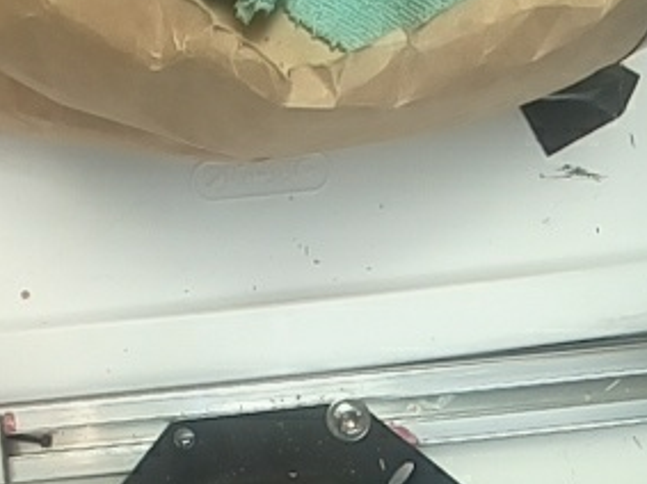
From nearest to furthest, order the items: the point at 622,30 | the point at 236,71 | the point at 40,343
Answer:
the point at 236,71
the point at 622,30
the point at 40,343

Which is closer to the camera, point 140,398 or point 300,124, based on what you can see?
point 300,124

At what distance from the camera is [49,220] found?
0.28 metres

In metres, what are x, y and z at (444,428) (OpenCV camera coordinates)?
(0.047, 0.070, 0.292)

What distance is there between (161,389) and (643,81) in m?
0.22

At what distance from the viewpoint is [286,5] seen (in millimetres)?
290

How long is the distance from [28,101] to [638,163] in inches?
8.92

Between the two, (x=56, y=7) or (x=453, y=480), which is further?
(x=453, y=480)

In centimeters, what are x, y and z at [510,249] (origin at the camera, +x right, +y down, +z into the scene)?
(7.1, 0.3, 30.1)

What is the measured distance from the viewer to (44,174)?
281mm

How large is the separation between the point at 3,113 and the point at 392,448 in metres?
0.18

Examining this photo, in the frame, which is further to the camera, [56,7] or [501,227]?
[501,227]

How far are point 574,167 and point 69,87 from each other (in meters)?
0.20

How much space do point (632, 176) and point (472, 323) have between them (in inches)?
3.29

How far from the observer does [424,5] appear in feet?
0.91

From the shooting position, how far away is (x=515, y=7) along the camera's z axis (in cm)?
16.8

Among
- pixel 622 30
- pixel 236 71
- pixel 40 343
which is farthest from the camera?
pixel 40 343

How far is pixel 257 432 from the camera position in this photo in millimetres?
283

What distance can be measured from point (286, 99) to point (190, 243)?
0.14 m

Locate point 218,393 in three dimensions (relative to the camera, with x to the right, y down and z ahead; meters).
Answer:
(-0.039, 0.058, 0.285)

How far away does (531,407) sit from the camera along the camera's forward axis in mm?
296

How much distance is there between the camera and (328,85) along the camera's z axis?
0.16 meters

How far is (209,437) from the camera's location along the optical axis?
28.2cm
